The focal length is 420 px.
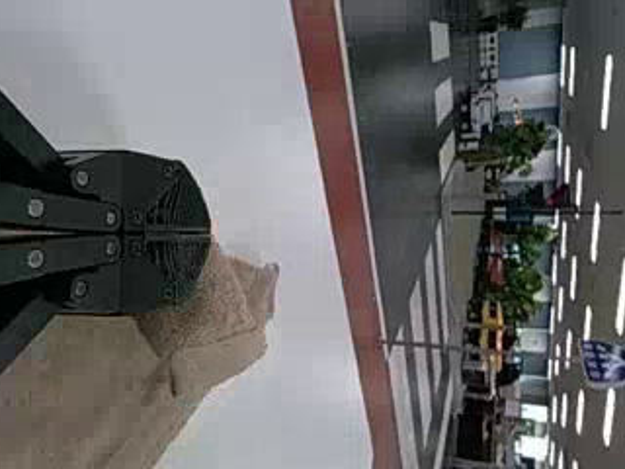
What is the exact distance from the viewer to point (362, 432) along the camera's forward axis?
2.382ft

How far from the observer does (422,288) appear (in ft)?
17.19

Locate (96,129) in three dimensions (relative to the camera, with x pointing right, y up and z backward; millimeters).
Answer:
(-139, 68, -287)

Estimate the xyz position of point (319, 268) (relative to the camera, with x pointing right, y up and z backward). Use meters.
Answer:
(0.011, -0.046, -0.570)

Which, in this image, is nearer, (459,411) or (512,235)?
(459,411)

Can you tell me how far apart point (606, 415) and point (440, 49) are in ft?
21.89

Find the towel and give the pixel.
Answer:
[206, 313]

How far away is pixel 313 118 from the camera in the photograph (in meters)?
2.54

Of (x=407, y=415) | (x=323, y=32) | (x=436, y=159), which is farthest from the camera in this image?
(x=436, y=159)

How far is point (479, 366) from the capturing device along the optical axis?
773.9cm

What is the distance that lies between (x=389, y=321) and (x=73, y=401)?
3.88 meters

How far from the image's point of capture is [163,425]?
0.30 m

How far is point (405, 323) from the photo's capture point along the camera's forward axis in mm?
4459

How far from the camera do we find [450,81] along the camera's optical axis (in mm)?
7565

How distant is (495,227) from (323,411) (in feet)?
44.07

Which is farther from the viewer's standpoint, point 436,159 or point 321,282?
point 436,159

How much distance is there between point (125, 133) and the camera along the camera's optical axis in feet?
1.01

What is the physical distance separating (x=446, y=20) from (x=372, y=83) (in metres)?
4.66
